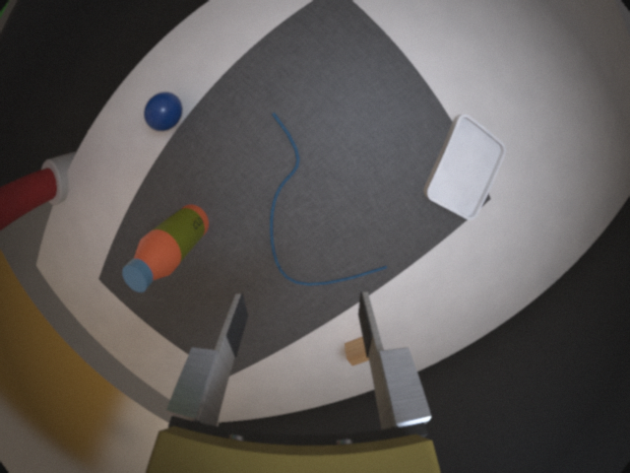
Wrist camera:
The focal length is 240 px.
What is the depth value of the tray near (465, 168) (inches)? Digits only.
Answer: 10.8
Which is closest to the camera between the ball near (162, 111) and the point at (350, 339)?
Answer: ball near (162, 111)
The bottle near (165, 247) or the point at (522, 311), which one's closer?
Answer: bottle near (165, 247)
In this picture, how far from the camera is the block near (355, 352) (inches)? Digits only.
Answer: 15.1
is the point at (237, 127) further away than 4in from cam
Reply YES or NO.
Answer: YES
